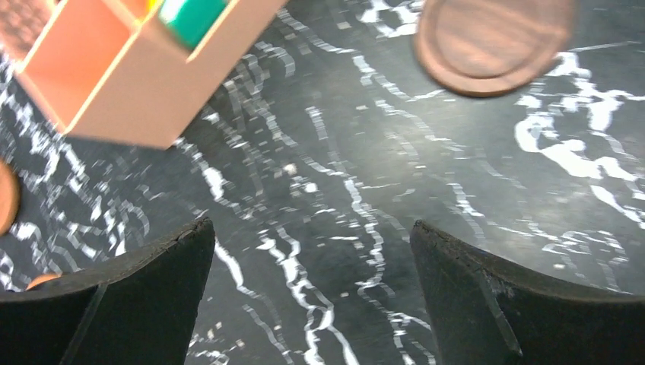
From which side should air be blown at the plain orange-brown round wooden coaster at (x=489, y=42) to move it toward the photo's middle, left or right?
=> right
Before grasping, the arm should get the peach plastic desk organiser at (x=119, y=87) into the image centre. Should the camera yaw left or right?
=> left
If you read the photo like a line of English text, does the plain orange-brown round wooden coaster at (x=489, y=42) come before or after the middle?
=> after
